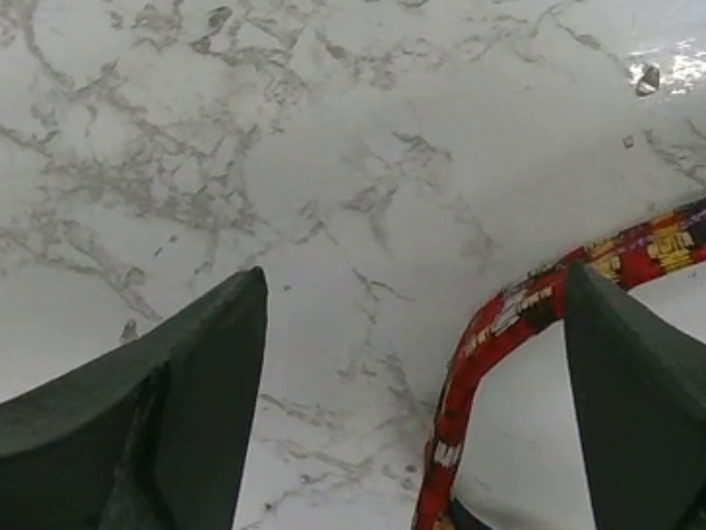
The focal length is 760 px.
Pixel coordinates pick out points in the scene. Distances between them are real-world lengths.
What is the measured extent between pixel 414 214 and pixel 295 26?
52mm

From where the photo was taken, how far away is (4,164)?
200mm

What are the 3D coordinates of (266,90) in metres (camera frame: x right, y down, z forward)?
(-0.020, -0.041, 0.178)

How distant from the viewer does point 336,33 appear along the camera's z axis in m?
0.170

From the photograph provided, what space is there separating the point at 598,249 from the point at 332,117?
0.069 metres

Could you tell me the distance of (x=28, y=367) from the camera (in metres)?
0.226

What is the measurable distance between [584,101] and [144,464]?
121 millimetres

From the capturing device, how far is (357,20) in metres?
0.167

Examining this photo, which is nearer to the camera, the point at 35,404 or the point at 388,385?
the point at 35,404

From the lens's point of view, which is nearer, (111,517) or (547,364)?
(111,517)

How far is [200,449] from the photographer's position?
11.0cm

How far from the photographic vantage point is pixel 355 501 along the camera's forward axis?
224mm

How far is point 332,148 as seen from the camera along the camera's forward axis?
0.181 metres

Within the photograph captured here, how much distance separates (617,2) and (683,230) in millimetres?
51

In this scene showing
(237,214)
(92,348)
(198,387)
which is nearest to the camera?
(198,387)

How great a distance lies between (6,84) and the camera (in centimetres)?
19.1

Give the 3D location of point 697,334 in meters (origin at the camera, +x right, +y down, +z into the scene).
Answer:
(0.085, 0.017, 0.183)

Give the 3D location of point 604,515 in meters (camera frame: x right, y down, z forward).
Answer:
(0.040, 0.039, 0.120)

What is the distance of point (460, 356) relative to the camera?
0.181m

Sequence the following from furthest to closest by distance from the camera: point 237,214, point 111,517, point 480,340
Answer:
1. point 237,214
2. point 480,340
3. point 111,517

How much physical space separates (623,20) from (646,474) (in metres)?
0.101

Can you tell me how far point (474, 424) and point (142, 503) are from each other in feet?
0.426

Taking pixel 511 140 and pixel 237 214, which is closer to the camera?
pixel 511 140
